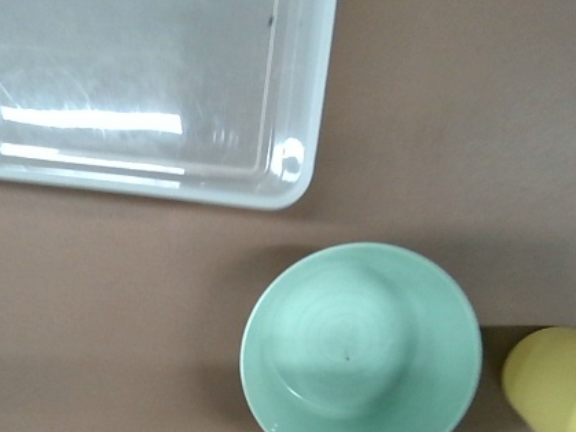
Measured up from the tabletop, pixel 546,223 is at 0.0 inches.
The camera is 11.7 inches above the tabletop.
